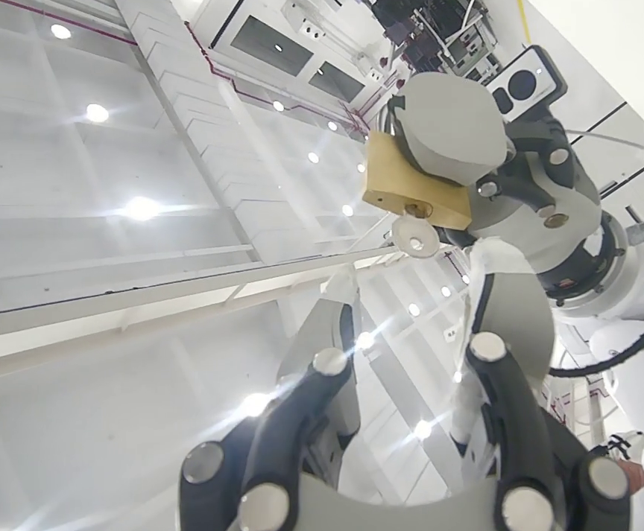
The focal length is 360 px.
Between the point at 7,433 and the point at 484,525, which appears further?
the point at 7,433

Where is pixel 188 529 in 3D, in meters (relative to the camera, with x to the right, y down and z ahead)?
(-0.030, 0.060, 0.083)

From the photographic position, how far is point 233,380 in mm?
3461

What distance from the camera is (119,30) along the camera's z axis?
5.088 meters

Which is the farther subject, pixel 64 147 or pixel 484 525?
pixel 64 147

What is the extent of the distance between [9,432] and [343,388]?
3174mm

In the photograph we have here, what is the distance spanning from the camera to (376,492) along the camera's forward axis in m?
3.563

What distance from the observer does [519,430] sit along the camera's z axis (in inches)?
2.83

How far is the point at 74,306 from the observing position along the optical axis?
7.692 ft

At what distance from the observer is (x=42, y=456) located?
2.382m

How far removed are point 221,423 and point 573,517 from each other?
340.4 centimetres

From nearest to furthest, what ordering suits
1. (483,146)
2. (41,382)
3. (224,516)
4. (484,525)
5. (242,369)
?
(484,525), (224,516), (483,146), (41,382), (242,369)

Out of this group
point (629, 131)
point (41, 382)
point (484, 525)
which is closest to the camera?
point (484, 525)

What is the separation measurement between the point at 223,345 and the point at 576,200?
3711 millimetres

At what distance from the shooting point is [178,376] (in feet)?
10.504

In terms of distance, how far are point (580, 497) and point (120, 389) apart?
335.8 centimetres

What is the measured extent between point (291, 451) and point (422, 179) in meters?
0.123

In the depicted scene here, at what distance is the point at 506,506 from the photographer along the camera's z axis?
0.060m

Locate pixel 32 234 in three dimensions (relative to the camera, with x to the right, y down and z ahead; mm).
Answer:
(-2214, -231, 3074)

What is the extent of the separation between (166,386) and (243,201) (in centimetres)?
210.8

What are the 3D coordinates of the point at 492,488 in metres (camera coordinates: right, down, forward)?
(0.034, 0.045, 0.066)

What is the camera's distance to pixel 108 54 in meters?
4.934

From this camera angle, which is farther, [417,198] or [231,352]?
[231,352]
